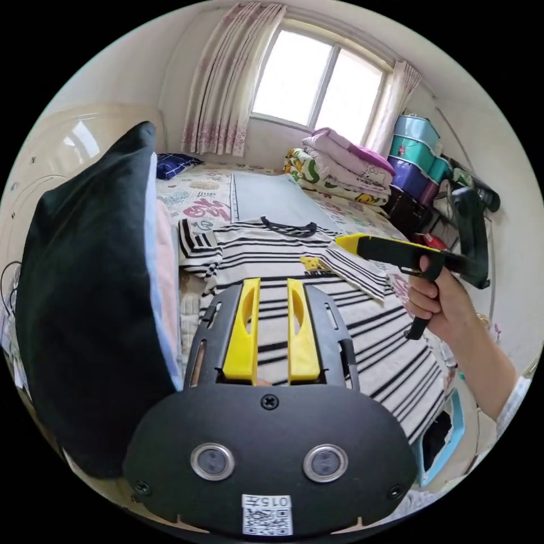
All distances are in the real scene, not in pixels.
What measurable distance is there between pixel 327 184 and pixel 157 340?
1382 mm

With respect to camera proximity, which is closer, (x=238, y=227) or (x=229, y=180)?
(x=238, y=227)

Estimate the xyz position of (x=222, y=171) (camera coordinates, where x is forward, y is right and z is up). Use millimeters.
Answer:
(1129, -427, 879)

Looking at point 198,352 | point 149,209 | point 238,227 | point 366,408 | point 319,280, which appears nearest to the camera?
point 366,408

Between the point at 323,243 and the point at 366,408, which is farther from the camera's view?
the point at 323,243

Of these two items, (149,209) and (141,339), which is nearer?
(141,339)

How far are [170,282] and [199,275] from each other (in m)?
0.116

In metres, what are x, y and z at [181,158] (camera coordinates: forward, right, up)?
(1.011, -0.799, 1.025)

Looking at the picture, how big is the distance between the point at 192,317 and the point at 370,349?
1.236ft

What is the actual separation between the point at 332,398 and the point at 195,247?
1.388 feet

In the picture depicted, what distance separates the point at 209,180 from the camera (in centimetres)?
88.3

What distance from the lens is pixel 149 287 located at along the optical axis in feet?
0.297

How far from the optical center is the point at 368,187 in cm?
111.0

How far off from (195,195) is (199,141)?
1.103 m

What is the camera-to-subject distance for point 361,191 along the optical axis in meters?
1.145

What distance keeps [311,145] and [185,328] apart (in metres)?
1.470

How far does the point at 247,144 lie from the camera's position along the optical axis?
1311mm

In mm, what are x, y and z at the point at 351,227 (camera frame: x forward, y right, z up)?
(793, 425, 272)

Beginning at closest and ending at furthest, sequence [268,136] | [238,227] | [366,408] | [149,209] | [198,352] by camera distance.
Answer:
[366,408] → [198,352] → [149,209] → [238,227] → [268,136]

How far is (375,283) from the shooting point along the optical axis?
0.458m

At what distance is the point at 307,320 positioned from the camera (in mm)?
85

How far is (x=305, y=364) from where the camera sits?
6.4cm

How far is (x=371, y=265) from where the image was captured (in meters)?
0.521
